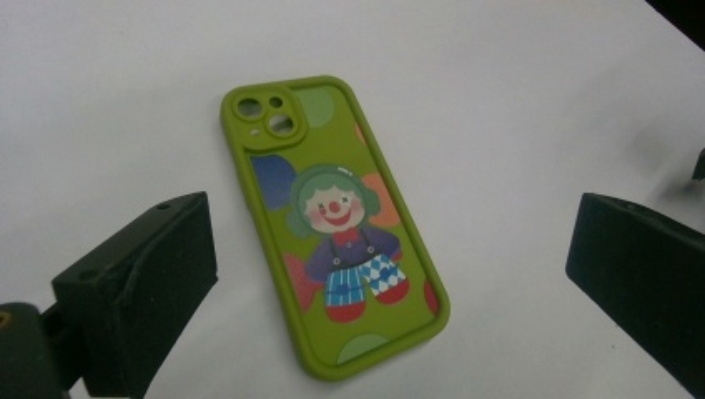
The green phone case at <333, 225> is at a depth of 17.6 cm.
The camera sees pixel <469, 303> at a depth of 18.9 cm.
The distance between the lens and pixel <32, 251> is 14.7 cm.
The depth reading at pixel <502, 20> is 30.1 cm.
